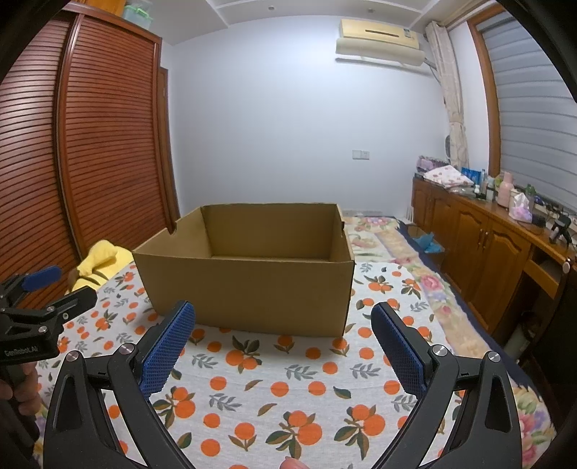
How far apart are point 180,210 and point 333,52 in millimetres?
2351

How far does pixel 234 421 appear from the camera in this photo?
0.170 m

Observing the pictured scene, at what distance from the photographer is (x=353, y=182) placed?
81.12 inches

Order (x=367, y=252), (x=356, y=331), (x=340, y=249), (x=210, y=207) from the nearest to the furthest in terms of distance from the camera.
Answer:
(x=356, y=331), (x=340, y=249), (x=210, y=207), (x=367, y=252)

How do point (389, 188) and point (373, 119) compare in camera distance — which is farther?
point (389, 188)

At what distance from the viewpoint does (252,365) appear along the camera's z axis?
0.801 feet

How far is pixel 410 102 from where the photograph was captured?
163.1 cm

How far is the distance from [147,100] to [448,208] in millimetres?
2193

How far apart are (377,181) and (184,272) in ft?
7.064

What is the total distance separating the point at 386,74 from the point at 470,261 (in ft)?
6.027

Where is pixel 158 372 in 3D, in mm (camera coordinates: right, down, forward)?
(-48, 52, 65)

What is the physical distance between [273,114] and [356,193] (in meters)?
1.117

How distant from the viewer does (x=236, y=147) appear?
2.014 meters

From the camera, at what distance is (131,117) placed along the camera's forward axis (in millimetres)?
849

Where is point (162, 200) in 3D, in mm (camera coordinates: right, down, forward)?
(-756, -246, 1240)

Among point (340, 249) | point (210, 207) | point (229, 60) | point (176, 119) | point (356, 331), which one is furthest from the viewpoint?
point (176, 119)

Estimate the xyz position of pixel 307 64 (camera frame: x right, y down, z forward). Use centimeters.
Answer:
(24.0, -164.8, 161.1)

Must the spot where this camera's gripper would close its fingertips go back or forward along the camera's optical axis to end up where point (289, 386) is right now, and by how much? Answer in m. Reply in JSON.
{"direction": "forward", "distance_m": 0.085}

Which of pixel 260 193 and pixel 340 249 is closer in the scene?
pixel 340 249

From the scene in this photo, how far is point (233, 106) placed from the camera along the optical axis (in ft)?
6.041

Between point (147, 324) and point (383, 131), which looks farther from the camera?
point (383, 131)

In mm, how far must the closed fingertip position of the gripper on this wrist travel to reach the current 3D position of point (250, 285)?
135

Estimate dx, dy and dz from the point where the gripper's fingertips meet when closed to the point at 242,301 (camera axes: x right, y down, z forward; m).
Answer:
(-0.052, 0.043, 0.142)

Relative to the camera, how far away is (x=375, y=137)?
1.846 m

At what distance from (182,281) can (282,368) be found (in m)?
0.172

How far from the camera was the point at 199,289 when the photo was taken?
273mm

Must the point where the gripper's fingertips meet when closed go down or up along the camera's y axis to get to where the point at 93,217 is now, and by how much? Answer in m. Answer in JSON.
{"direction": "up", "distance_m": 0.130}
